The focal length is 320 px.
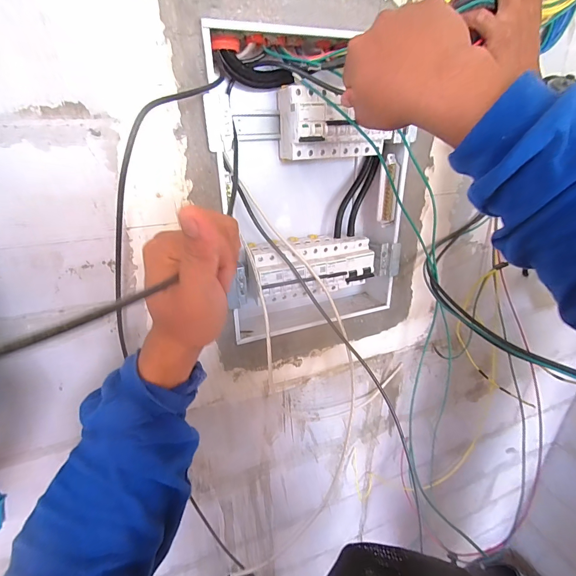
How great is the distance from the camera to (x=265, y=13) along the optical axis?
1.146 feet

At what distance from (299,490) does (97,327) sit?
0.559 metres

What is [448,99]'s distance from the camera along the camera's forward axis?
9.30 inches

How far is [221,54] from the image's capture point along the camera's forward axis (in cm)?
37.1

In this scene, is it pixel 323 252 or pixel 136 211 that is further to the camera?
pixel 323 252

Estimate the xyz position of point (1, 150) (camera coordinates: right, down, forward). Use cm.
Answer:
(-28.3, -13.4, 30.5)

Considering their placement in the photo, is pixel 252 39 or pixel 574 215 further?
pixel 252 39

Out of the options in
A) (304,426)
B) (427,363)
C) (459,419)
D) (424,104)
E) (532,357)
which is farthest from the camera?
(459,419)

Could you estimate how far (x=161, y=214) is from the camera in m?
0.380

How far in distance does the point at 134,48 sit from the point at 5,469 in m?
0.552

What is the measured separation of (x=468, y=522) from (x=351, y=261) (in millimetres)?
1231

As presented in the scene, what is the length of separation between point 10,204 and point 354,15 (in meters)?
0.441

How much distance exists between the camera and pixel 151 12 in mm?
312

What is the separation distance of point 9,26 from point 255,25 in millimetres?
230

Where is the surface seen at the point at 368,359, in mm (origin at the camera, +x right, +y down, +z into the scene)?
(154, 139, 617)

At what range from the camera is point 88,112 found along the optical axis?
12.57 inches

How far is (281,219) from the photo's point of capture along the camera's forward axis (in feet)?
1.707

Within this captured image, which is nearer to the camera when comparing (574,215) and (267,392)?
(574,215)

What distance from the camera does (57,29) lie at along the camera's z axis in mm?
291

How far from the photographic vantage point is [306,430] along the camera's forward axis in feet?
2.050

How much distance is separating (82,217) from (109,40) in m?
0.178

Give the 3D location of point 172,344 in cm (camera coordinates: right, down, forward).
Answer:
(-8.9, 4.4, 24.0)

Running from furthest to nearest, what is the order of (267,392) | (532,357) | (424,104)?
(267,392) > (532,357) > (424,104)
